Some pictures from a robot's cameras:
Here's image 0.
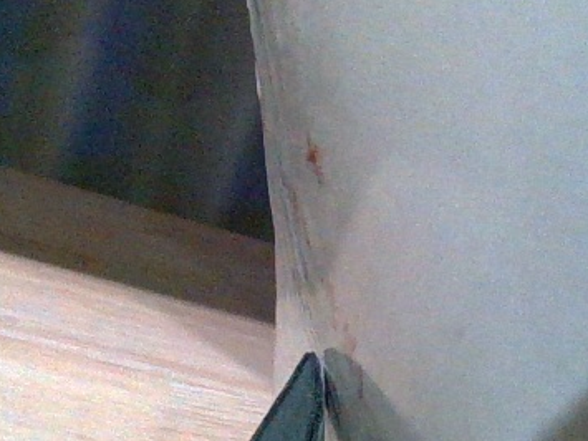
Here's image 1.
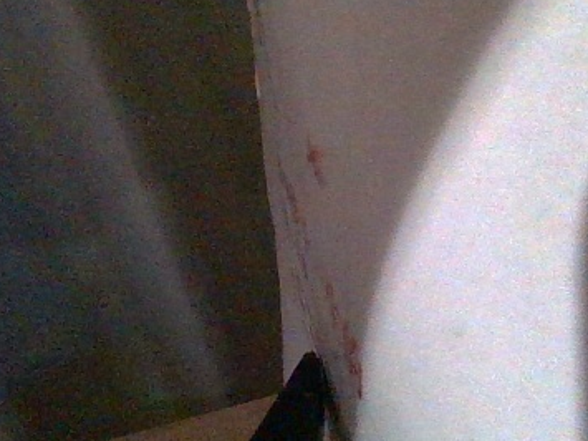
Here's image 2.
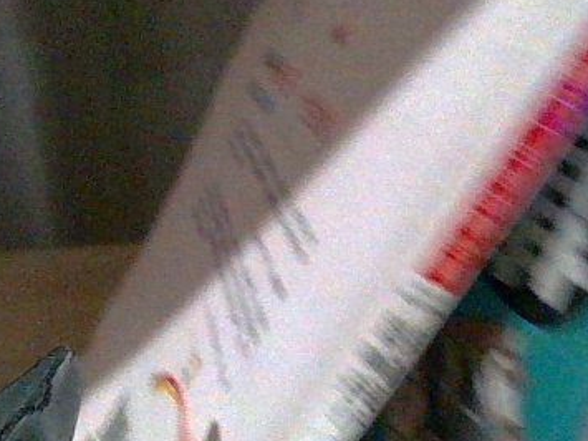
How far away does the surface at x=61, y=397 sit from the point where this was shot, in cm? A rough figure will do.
9 centimetres.
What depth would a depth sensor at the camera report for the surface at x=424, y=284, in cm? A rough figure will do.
Close to 10 centimetres.
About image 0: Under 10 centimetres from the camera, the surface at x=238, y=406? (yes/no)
no
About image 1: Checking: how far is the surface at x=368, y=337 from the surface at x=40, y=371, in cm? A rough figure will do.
That's roughly 36 centimetres.
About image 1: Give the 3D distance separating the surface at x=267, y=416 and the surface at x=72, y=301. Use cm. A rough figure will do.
Roughly 32 centimetres.
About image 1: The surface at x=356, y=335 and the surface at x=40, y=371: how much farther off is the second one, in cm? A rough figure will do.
By about 31 centimetres.
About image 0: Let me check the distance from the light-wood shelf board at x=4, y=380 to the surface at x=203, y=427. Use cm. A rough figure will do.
My estimate is 9 centimetres.
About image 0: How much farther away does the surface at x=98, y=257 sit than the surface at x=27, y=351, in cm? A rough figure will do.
By about 12 centimetres.
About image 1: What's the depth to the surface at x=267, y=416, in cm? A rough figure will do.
Around 8 centimetres.
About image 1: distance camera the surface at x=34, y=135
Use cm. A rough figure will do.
Maybe 34 centimetres.
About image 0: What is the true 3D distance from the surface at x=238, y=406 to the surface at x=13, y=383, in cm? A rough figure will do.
Somewhere around 11 centimetres.
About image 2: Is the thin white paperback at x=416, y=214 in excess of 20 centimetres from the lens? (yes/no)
no
